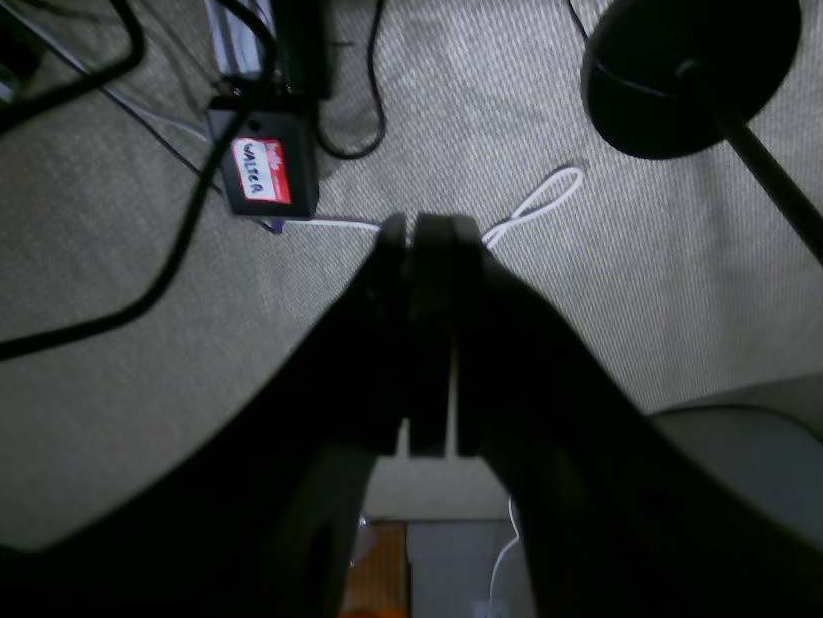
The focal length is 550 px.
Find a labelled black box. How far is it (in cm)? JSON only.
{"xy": [264, 171], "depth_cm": 58.7}
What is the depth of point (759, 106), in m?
0.588
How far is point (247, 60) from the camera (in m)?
0.537
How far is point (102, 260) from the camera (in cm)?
77.3
